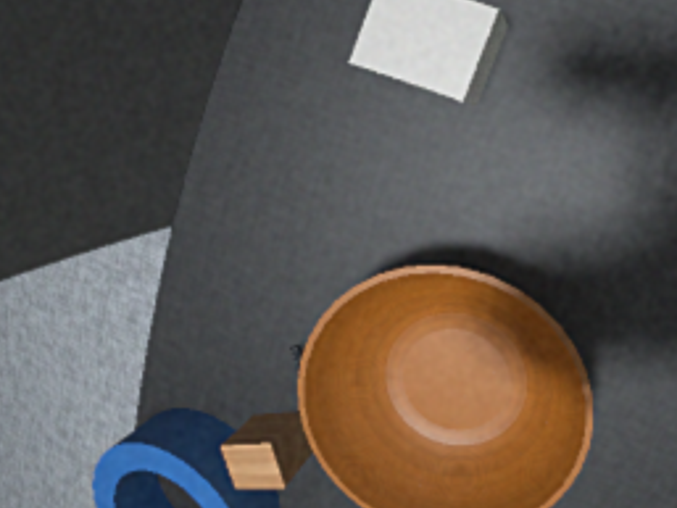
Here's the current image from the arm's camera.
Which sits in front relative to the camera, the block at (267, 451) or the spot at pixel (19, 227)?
The block at (267, 451).
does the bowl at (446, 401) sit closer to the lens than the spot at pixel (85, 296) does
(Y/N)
Y.
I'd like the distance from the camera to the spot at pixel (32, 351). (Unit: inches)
Approximately 52.6 inches.
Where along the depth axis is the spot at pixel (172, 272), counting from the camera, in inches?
Approximately 13.8 inches.
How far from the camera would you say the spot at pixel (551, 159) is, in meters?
Approximately 0.264 meters.
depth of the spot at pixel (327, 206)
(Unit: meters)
Approximately 0.308 meters.
